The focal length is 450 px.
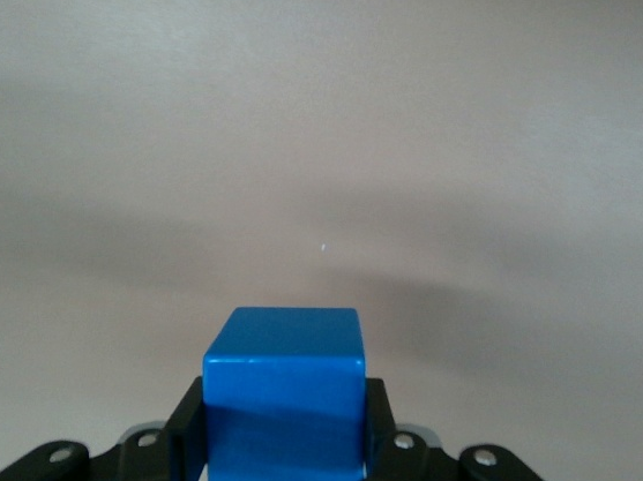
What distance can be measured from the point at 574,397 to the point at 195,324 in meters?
0.311

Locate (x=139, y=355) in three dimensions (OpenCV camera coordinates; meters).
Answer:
(-0.148, 0.094, 0.360)

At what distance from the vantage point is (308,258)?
0.335 meters

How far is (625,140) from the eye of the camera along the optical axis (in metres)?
0.306

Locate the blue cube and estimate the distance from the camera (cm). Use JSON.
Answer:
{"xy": [285, 418], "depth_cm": 13.3}

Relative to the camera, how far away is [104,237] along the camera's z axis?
0.335 m

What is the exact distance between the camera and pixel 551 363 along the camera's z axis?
35.2 cm

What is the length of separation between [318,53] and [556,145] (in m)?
0.176

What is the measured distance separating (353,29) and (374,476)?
0.897 ft

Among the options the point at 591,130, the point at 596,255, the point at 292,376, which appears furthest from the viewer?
the point at 596,255

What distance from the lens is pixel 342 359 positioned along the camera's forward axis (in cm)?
13.1

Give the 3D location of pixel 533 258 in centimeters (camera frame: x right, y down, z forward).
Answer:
(15.8, 1.4, 33.0)

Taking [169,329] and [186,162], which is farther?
[169,329]

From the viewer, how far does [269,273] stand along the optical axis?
33.9 centimetres

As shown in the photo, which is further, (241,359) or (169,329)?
(169,329)

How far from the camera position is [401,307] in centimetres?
34.3

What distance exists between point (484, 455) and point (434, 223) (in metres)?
0.233

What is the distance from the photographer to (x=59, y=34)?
0.298m
